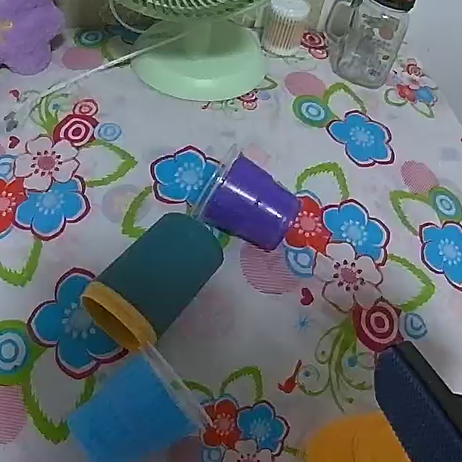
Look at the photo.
If a flashlight at the orange cup near 357,456 were aimed straight at the blue cup near 129,422, which way across the photo would its beam point, left or right? Left.
Turned a quarter turn counterclockwise, would the blue cup near 129,422 sit above the purple cup near 248,192 in the picture? No.
Which vertical edge of the picture, right or left, is nearest to the teal cup near 156,274? Left.
If the camera focused exactly on the purple cup near 248,192, would the orange cup near 357,456 be blurred because it lies in front of the focus or behind the focus? In front of the focus.
If x-coordinates increased from the right edge toward the left edge, would the teal cup near 156,274 have a higher x-coordinate than the orange cup near 357,456? Yes.
